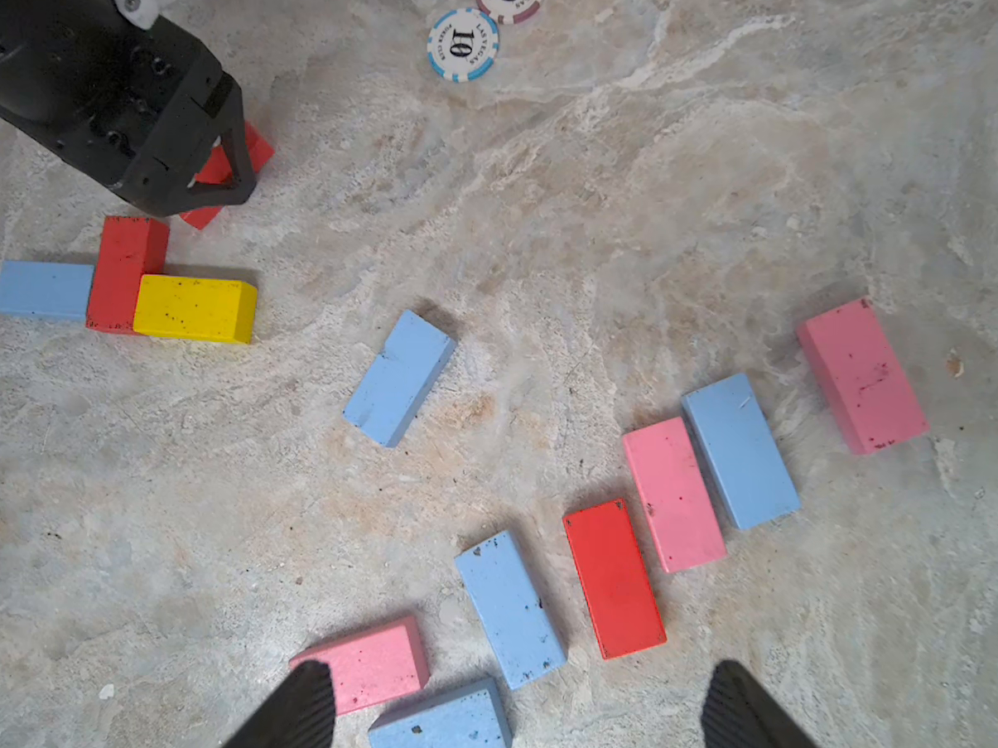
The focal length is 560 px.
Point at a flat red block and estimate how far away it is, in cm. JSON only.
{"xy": [613, 579], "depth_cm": 25.1}
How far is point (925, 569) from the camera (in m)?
0.245
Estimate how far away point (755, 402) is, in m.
0.250
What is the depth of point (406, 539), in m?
0.280
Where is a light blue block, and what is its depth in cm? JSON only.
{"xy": [43, 290], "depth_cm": 31.4}
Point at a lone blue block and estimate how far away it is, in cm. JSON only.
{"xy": [399, 378], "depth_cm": 27.6}
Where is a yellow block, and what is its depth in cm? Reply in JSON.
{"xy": [194, 309], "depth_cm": 29.8}
